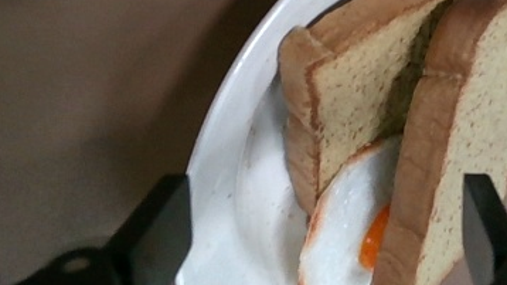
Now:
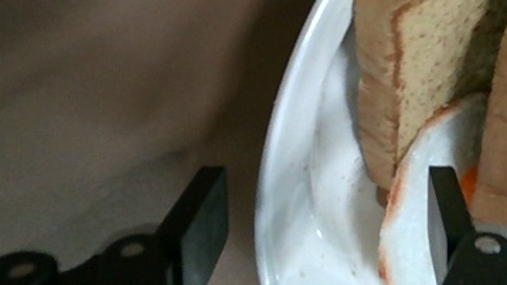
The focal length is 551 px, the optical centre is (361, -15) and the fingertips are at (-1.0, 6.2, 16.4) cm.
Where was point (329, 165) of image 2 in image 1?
[258, 191]
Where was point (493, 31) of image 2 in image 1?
[416, 81]
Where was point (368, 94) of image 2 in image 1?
[293, 132]
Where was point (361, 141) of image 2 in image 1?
[290, 171]
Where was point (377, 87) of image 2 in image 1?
[300, 126]
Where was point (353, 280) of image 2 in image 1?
out of view
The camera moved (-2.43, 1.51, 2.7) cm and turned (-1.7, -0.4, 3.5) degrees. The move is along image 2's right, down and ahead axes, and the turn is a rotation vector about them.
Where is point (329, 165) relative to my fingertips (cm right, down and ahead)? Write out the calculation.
Match in image 1: (258, 191)
Lens distortion: small
Corrected for the turn = (258, 191) rotated by (1.7, 0.4, -3.5) degrees = (275, 178)
Parallax in x = 275 - 329 = -54 px
Pixels from centre = 275 - 361 = -86 px
Depth = (focal length * move right - pixels from centre * move ahead) / parallax = (551 * (-2.43) - (-86) * 2.7) / (-54) = (-1338.93 - (-232.2)) / (-54) = -1106.73 / (-54) = 20.5 cm
Right of the camera = (x - centre x) * depth / focal length = (329 - 361) * 20.5 / 551 = -1.2 cm
Down from the camera = (y - centre y) * depth / focal length = (165 - (-15)) * 20.5 / 551 = 6.7 cm
Offset = (right, down, depth) - fingertips = (-1.2, 6.7, 20.5) - (-1.0, 6.2, 16.4) = (-0.2, 0.5, 4.1) cm
Between the fingers? no
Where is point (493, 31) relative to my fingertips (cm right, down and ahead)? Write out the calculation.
Match in image 1: (416, 81)
Lens distortion: small
Corrected for the turn = (416, 81) rotated by (1.7, 0.4, -3.5) degrees = (425, 61)
Parallax in x = 425 - 493 = -68 px
Pixels from centre = 425 - 361 = 64 px
Depth = (focal length * move right - pixels from centre * move ahead) / parallax = (551 * (-2.43) - 64 * 2.7) / (-68) = (-1338.93 - 172.8) / (-68) = -1511.73 / (-68) = 22.2 cm
Right of the camera = (x - centre x) * depth / focal length = (493 - 361) * 22.2 / 551 = 5.3 cm
Down from the camera = (y - centre y) * depth / focal length = (31 - (-15)) * 22.2 / 551 = 1.9 cm
Offset = (right, down, depth) - fingertips = (5.3, 1.9, 22.2) - (-1.0, 6.2, 16.4) = (6.3, -4.3, 5.8) cm
Between the fingers? no
